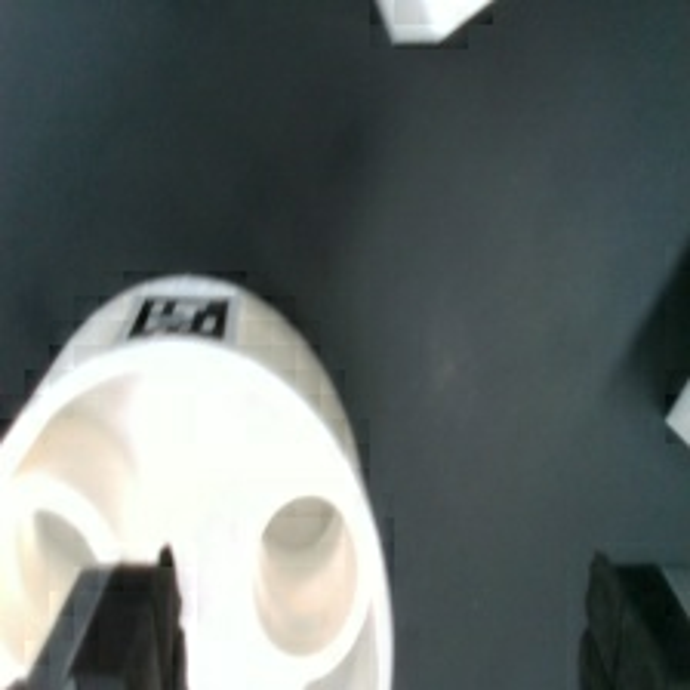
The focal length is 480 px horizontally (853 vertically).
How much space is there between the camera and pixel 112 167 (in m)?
0.12

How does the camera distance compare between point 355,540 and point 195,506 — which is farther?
point 195,506

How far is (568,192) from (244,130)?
92 millimetres

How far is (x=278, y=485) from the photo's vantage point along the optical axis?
0.12m

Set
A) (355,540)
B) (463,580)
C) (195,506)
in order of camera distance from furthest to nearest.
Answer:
(463,580) > (195,506) > (355,540)

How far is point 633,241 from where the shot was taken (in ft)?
0.48

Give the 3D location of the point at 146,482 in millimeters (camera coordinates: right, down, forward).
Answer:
(-55, 22, 132)

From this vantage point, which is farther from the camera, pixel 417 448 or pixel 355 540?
pixel 417 448

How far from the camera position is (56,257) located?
0.404ft

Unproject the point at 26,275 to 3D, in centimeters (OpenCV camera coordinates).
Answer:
(-8.1, -0.9, 12.3)

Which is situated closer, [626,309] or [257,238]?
[257,238]

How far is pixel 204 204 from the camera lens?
126mm

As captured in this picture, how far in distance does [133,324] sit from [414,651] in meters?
0.11

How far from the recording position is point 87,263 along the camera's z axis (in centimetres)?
12.4

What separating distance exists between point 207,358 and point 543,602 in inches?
4.90

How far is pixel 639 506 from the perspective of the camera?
16.5 cm

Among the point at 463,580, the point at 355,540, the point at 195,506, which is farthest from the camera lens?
the point at 463,580

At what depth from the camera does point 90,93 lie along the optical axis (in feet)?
0.39

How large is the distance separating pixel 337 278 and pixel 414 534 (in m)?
0.05

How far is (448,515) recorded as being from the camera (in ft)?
0.51

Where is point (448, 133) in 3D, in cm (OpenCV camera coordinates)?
(2.7, -3.2, 13.3)

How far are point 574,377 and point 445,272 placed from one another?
4.8cm

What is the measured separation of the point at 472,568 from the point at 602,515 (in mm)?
45
